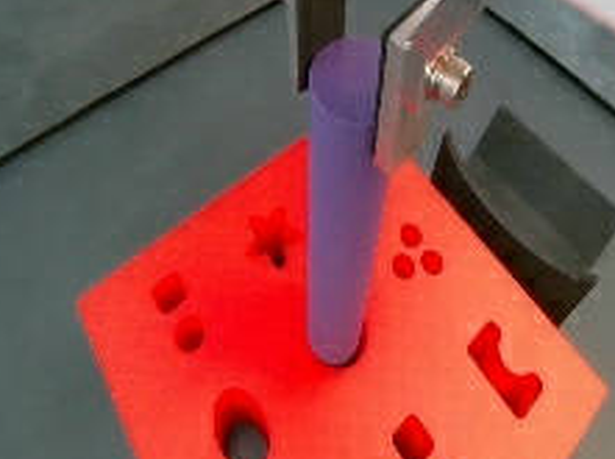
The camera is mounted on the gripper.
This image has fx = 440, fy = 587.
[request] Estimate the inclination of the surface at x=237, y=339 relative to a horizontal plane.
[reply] Roughly 2°.
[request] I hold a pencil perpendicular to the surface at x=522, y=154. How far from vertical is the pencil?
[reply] Roughly 58°.
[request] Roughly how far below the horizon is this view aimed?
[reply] Roughly 59°.
